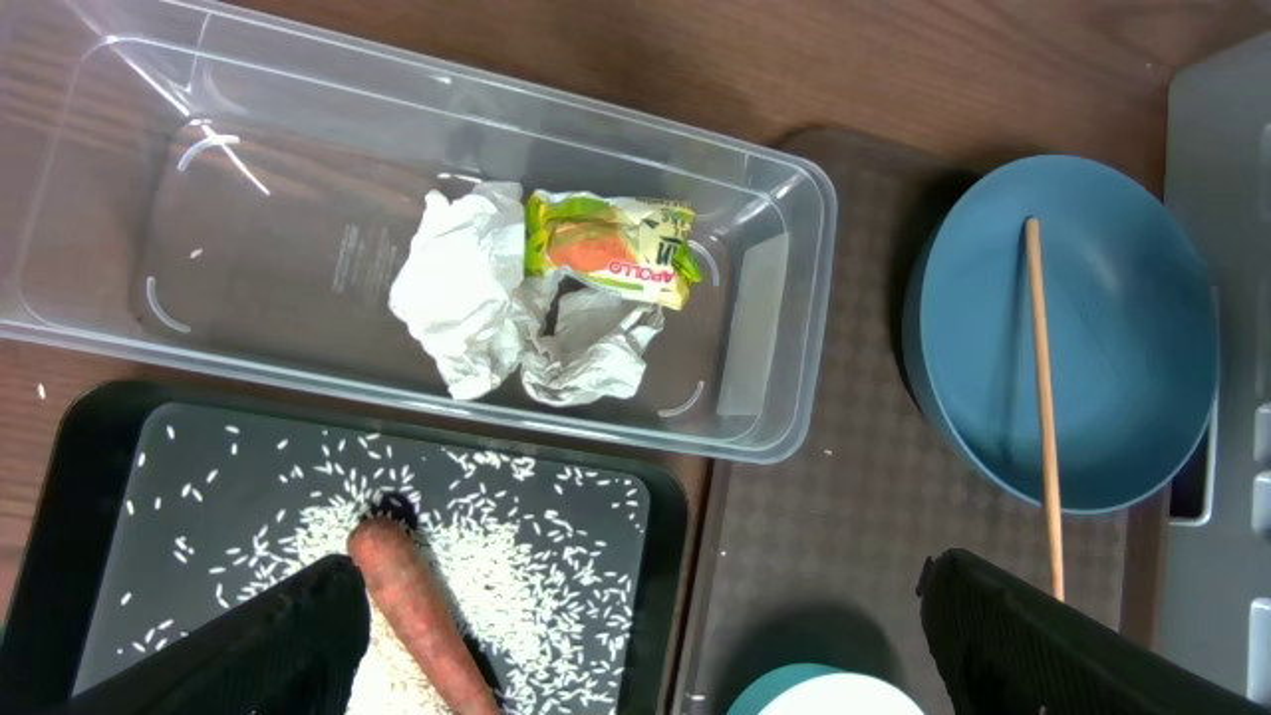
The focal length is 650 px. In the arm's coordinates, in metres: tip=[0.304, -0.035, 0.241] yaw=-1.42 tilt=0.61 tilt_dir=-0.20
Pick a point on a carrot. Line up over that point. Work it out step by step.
Carrot: pixel (408, 596)
Where the gripper would land: (527, 474)
Error right in the picture: about -0.055 m
Error up in the picture: about -0.053 m
Picture right, in the arm's axes = (cos(yaw), sin(yaw)) = (cos(-1.42), sin(-1.42)) = (0.150, -0.989)
Picture up, in the arm's axes = (-sin(yaw), cos(yaw)) = (0.989, 0.150)
Move = error right * picture right + error up * picture up = -0.055 * (0.150, -0.989) + (-0.053) * (0.989, 0.150) = (-0.061, 0.046) m
New position = tip + move = (0.304, -0.035) + (-0.061, 0.046) = (0.243, 0.011) m
Length of the move = sqrt((-0.061)^2 + 0.046^2) = 0.076 m
Lined up already (within 0.02 m)? 0.076 >= 0.02, so no
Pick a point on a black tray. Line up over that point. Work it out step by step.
Black tray: pixel (104, 426)
Where the gripper would land: (527, 474)
Error right in the picture: about -0.191 m
Error up in the picture: about 0.023 m
Picture right, in the arm's axes = (cos(yaw), sin(yaw)) = (cos(-1.42), sin(-1.42)) = (0.150, -0.989)
Picture up, in the arm's axes = (-sin(yaw), cos(yaw)) = (0.989, 0.150)
Move = error right * picture right + error up * picture up = -0.191 * (0.150, -0.989) + 0.023 * (0.989, 0.150) = (-0.006, 0.192) m
New position = tip + move = (0.304, -0.035) + (-0.006, 0.192) = (0.298, 0.157) m
Length of the move = sqrt((-0.006)^2 + 0.192^2) = 0.192 m
Lined up already (within 0.02 m)? 0.192 >= 0.02, so no
